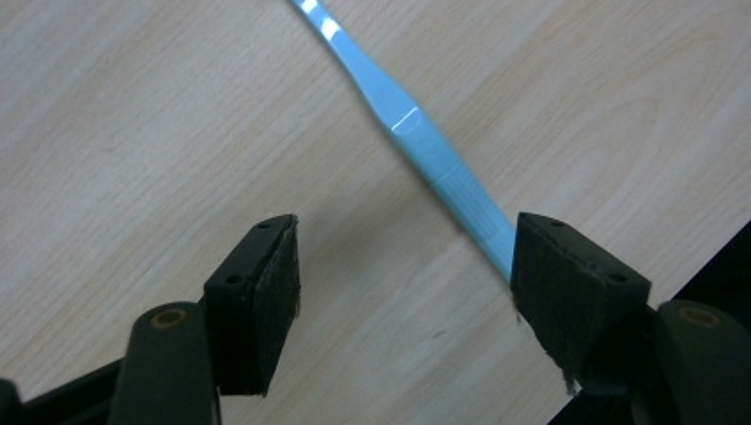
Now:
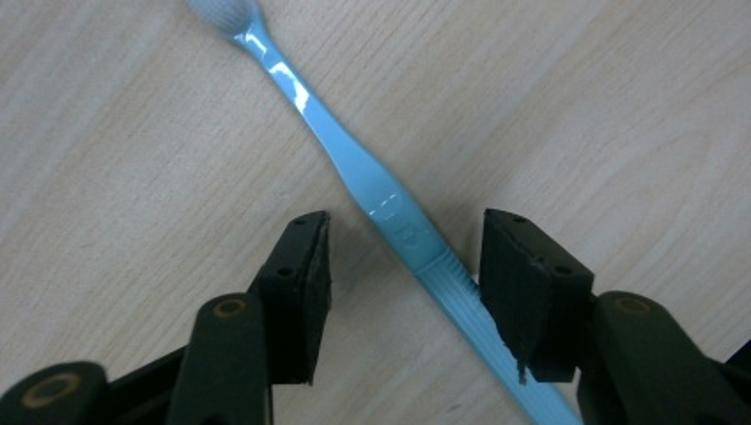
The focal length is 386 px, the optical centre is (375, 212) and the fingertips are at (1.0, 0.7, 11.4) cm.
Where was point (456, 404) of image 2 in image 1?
[443, 329]
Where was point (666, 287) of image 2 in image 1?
[623, 231]
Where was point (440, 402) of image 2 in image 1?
[428, 328]
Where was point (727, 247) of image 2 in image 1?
[670, 199]
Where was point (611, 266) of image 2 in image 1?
[579, 208]
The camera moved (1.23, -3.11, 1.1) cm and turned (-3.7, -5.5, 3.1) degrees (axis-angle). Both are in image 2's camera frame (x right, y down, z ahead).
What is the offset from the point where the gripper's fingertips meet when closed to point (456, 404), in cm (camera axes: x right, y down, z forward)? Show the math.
In image 1: (443, 329)
Lens distortion: small
Corrected for the turn = (443, 329) rotated by (3.7, 5.5, -3.1) degrees = (486, 300)
Parallax in y = 300 - 404 = -104 px
Pixels from centre = 300 - 212 = 88 px
Depth = (focal length * move down - pixels from centre * move ahead) / parallax = (386 * (-3.11) - 88 * 1.1) / (-104) = (-1200.46 - 96.8) / (-104) = -1297.26 / (-104) = 12.5 cm
Right of the camera = (x - centre x) * depth / focal length = (456 - 375) * 12.5 / 386 = 2.6 cm
Down from the camera = (y - centre y) * depth / focal length = (404 - 212) * 12.5 / 386 = 6.2 cm
From the fingertips = (right, down, depth) - fingertips = (2.6, 6.2, 12.5) - (1.0, 0.7, 11.4) = (1.6, 5.5, 1.1) cm
Would closing now pinch that exact spot? no
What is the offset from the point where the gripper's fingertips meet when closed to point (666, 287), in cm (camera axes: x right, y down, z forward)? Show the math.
In image 1: (623, 231)
Lens distortion: small
Corrected for the turn = (623, 231) rotated by (3.7, 5.5, -3.1) degrees = (679, 191)
Parallax in y = 191 - 287 = -96 px
Pixels from centre = 191 - 212 = -21 px
Depth = (focal length * move down - pixels from centre * move ahead) / parallax = (386 * (-3.11) - (-21) * 1.1) / (-96) = (-1200.46 - (-23.1)) / (-96) = -1177.36 / (-96) = 12.3 cm
Right of the camera = (x - centre x) * depth / focal length = (666 - 375) * 12.3 / 386 = 9.3 cm
Down from the camera = (y - centre y) * depth / focal length = (287 - 212) * 12.3 / 386 = 2.4 cm
From the fingertips = (right, down, depth) - fingertips = (9.3, 2.4, 12.3) - (1.0, 0.7, 11.4) = (8.3, 1.7, 0.9) cm
Would closing now pinch that exact spot? no
